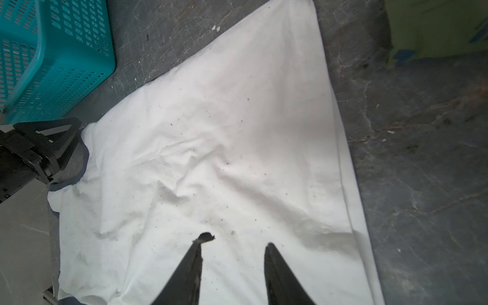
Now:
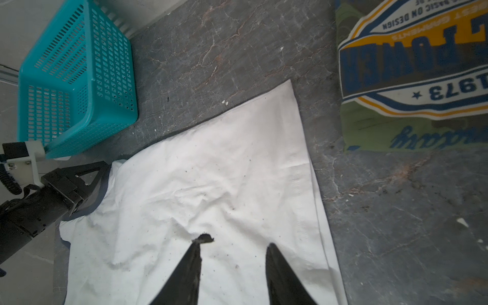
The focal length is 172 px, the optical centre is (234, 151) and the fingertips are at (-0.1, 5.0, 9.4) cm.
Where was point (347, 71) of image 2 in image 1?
out of view
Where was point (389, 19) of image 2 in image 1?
out of view
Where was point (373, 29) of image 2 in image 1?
out of view
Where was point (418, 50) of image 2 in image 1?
out of view
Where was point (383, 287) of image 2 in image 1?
[431, 254]
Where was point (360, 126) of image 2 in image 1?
[423, 7]
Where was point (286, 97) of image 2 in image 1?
[300, 1]
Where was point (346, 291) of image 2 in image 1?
[375, 260]
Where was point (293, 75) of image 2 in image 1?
out of view
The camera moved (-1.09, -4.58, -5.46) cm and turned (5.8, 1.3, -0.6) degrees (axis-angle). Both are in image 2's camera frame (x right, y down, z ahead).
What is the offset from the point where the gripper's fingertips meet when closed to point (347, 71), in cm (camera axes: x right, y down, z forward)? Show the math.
In image 1: out of view, so can't triangulate
Depth by eye ≈ 18.1 cm
Right of the camera ≈ 11.9 cm
Down from the camera ≈ -8.0 cm
From the fingertips = (right, down, depth) - fingertips = (11.9, -8.0, 18.1) - (-0.1, 5.0, 9.4) = (12.0, -13.0, 8.7) cm
Between the fingers? no
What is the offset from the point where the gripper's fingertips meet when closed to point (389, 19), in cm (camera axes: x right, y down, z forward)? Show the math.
In image 1: out of view, so can't triangulate
Depth by eye ≈ 16.8 cm
Right of the camera ≈ 15.2 cm
Down from the camera ≈ -12.2 cm
From the fingertips = (right, down, depth) - fingertips = (15.2, -12.2, 16.8) - (-0.1, 5.0, 9.4) = (15.3, -17.2, 7.4) cm
Between the fingers? no
